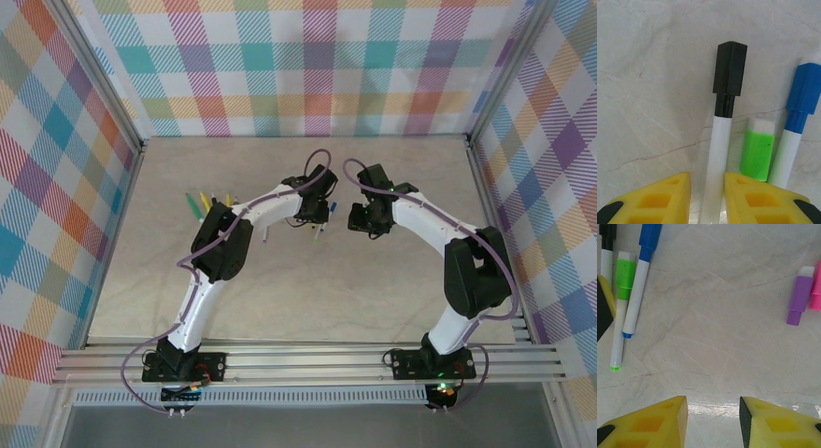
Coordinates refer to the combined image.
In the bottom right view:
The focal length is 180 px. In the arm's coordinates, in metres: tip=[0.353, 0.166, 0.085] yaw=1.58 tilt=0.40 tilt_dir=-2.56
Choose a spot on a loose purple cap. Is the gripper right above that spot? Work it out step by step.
Loose purple cap: pixel (799, 296)
Going straight down, the gripper lands at: (731, 366)
Error right in the picture ~ 0.051 m
Error up in the picture ~ 0.057 m
Picture right, in the arm's axes = (cos(yaw), sin(yaw)) = (cos(1.58), sin(1.58)) = (-0.009, 1.000)
Picture up, in the arm's axes = (-sin(yaw), cos(yaw)) = (-1.000, -0.009)
Move = error right * picture right + error up * picture up = 0.051 * (-0.009, 1.000) + 0.057 * (-1.000, -0.009) = (-0.057, 0.050) m
New position = tip + move = (0.353, 0.166) + (-0.057, 0.050) = (0.296, 0.216) m
Distance to move = sqrt((-0.057)**2 + 0.050**2) = 0.076 m
Lined up (within 0.02 m)? 0.076 >= 0.02, so no
